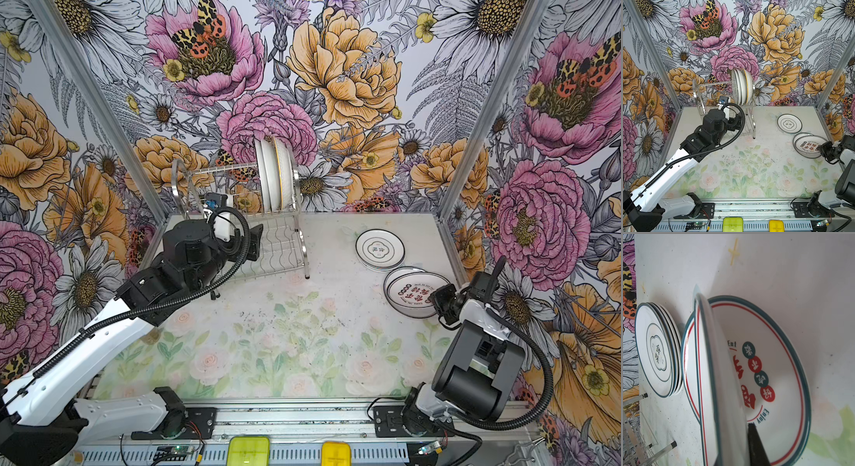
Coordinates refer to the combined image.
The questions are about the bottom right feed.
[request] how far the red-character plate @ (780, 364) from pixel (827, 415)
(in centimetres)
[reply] 5.6
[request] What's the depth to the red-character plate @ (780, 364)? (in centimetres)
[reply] 12.0
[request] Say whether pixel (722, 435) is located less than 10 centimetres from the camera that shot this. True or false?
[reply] true
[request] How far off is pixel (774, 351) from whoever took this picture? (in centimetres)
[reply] 12.2
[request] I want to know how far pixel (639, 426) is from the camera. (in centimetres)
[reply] 80.2
